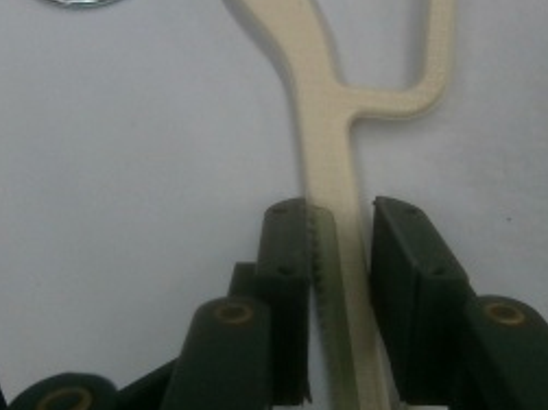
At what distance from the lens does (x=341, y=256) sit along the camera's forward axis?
0.092 m

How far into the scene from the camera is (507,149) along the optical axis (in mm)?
114

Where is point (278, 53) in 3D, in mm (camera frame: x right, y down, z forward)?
(1, -39, 122)

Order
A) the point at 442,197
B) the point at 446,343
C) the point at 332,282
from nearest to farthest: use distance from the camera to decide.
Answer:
the point at 446,343 < the point at 332,282 < the point at 442,197

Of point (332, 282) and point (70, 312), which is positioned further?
point (70, 312)

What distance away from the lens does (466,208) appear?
112mm

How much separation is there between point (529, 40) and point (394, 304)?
0.277 ft

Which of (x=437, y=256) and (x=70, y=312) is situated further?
(x=70, y=312)

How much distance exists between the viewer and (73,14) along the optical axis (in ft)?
0.426

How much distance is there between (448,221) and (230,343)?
0.235 feet

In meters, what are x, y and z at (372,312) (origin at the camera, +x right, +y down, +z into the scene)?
(0.019, 0.021, 0.091)

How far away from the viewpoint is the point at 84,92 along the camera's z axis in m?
0.126

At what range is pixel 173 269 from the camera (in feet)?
0.381

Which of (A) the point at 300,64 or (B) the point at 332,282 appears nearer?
(B) the point at 332,282

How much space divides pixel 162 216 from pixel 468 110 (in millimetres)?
81

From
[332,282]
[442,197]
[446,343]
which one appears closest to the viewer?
[446,343]

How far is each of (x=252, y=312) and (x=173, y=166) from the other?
0.063 meters

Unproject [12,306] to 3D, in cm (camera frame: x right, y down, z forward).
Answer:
(-6.4, 2.5, 11.8)

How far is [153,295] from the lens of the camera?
0.379ft

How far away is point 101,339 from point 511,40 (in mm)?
126

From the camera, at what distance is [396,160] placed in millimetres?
116

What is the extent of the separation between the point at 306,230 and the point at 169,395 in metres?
0.039

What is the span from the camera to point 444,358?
0.234 ft
